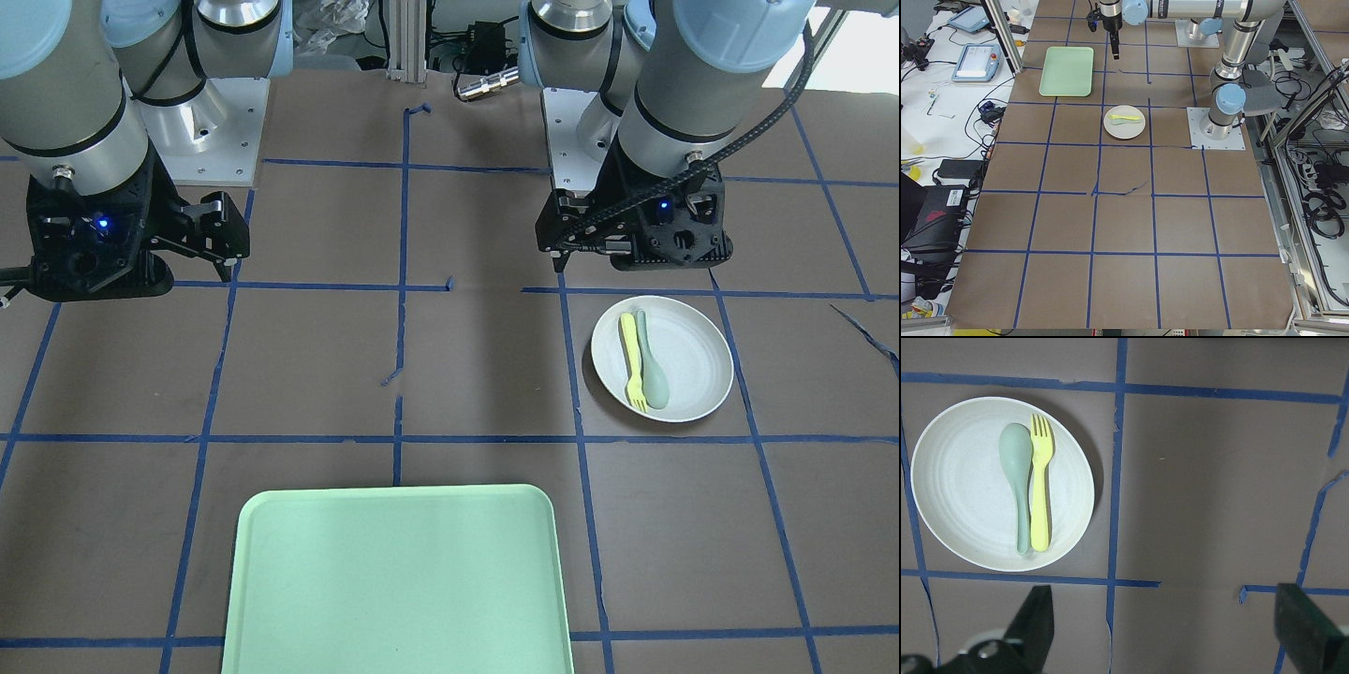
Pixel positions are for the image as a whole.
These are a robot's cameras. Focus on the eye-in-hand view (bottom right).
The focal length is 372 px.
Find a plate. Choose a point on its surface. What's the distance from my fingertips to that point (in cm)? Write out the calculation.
Where the fingertips would meet: at (1163, 593), depth ≈ 15.9 cm
Plate: at (964, 505), depth ≈ 43.1 cm
Ahead = object depth − fingertip depth = 43.1 − 15.9 = 27.2 cm
Right of the fingertips ≈ -21.1 cm
Down from the fingertips ≈ -3.6 cm
Straight-line distance = √(ahead² + right² + down²) = √(27.2² + (-21.1)² + (-3.6)²) = 34.6 cm
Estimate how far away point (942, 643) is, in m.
0.51
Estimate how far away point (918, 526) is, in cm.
44.9
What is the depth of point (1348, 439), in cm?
40.6
